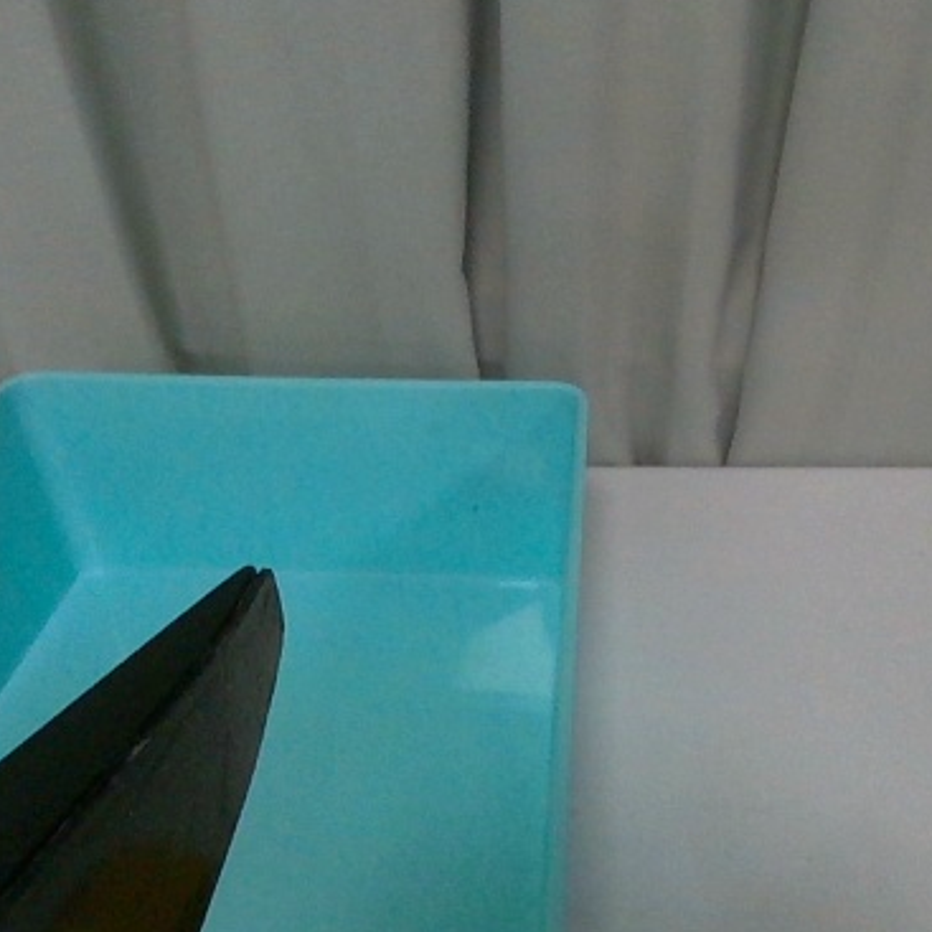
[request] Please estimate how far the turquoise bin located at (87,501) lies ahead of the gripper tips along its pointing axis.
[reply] about 277 mm
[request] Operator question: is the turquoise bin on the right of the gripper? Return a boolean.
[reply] false
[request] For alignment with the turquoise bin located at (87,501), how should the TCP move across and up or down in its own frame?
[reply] 226 mm left, 206 mm down
